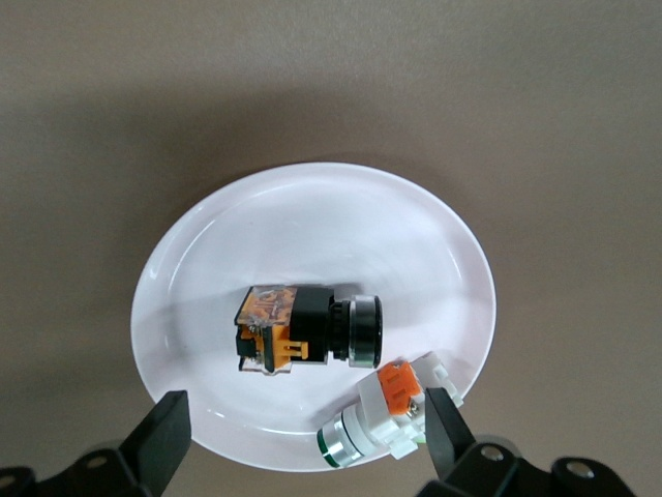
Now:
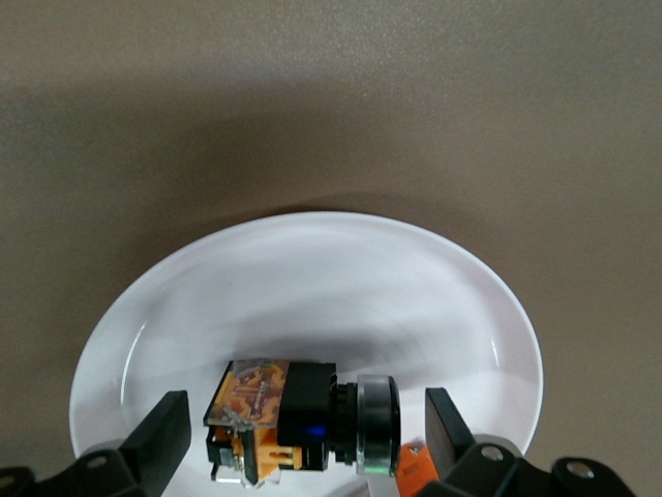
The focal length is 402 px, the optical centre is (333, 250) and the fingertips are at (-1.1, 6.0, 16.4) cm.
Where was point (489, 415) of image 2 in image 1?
[456, 335]
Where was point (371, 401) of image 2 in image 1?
[361, 311]
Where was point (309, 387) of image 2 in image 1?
[313, 302]
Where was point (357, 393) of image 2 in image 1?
[350, 307]
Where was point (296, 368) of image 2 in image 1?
[302, 291]
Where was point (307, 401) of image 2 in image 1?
[312, 308]
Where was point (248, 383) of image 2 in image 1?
[266, 300]
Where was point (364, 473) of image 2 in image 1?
[355, 367]
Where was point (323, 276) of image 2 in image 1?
[325, 218]
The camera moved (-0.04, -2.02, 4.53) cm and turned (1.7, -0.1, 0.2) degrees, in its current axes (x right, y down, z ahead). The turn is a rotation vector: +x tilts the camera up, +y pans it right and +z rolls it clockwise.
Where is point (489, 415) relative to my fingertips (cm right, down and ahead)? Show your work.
In image 1: (456, 335)
Lens distortion: small
Corrected for the turn = (456, 335) rotated by (-1.7, 0.1, -0.2) degrees = (458, 347)
Disparity in y = 347 - 415 = -68 px
Pixels from centre = 347 - 250 = 97 px
Depth = (focal length * move down - pixels from centre * move ahead) / disparity = (402 * (-2.02) - 97 * 4.53) / (-68) = (-812.04 - 439.41) / (-68) = -1251.45 / (-68) = 18.4 cm
Right of the camera ~ 7.2 cm
Down from the camera ~ 7.7 cm
From the fingertips = (right, down, depth) - fingertips = (7.2, 7.7, 18.4) - (-1.1, 6.0, 16.4) = (8.3, 1.7, 2.0) cm
Is that point where the fingertips would close? no
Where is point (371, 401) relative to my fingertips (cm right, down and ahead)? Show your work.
In image 1: (361, 311)
Lens distortion: small
Corrected for the turn = (361, 311) rotated by (-1.7, 0.1, -0.2) degrees = (362, 323)
Disparity in y = 323 - 401 = -78 px
Pixels from centre = 323 - 250 = 73 px
Depth = (focal length * move down - pixels from centre * move ahead) / disparity = (402 * (-2.02) - 73 * 4.53) / (-78) = (-812.04 - 330.69) / (-78) = -1142.73 / (-78) = 14.7 cm
Right of the camera = (x - centre x) * depth / focal length = (371 - 333) * 14.7 / 402 = 1.4 cm
Down from the camera = (y - centre y) * depth / focal length = (401 - 250) * 14.7 / 402 = 5.5 cm
From the fingertips = (right, down, depth) - fingertips = (1.4, 5.5, 14.7) - (-1.1, 6.0, 16.4) = (2.5, -0.5, -1.7) cm
Is that point where the fingertips would close? maybe
